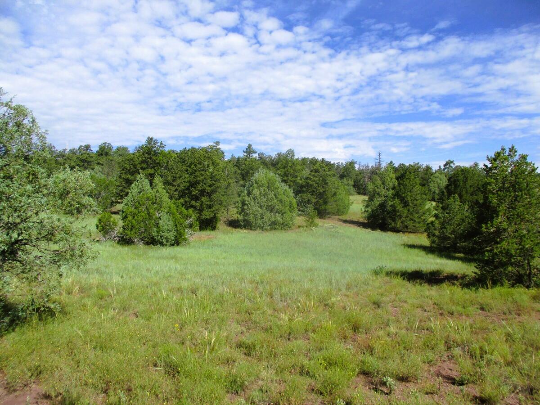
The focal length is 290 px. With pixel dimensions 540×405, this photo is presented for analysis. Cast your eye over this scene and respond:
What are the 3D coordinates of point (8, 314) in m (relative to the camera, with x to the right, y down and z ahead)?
(-5.49, 2.36, 6.01)

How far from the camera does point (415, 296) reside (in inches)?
342

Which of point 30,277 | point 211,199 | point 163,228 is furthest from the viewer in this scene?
point 211,199

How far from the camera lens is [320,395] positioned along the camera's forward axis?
4.18 metres

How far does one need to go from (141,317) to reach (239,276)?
4.70 meters

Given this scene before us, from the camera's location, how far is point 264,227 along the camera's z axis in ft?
116

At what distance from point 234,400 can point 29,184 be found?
5.09 meters

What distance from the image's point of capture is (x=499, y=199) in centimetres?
941

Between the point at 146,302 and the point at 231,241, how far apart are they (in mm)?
17638

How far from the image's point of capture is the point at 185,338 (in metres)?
5.88

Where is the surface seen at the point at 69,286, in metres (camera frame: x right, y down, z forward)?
(-6.12, 2.56, 8.72)

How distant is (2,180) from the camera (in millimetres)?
4816

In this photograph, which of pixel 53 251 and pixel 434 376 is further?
pixel 53 251

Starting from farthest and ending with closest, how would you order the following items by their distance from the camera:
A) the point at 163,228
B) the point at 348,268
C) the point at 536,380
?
the point at 163,228, the point at 348,268, the point at 536,380

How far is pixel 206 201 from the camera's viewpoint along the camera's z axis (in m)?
33.0

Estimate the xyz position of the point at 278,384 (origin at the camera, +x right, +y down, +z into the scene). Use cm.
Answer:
(14, 281, 443)

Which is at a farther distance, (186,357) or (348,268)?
(348,268)

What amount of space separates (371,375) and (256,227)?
30836 mm

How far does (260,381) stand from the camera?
4.53 meters

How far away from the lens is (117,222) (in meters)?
23.4

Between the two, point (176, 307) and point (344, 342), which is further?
point (176, 307)

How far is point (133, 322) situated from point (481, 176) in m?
46.7

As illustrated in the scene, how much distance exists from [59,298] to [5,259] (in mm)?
2999
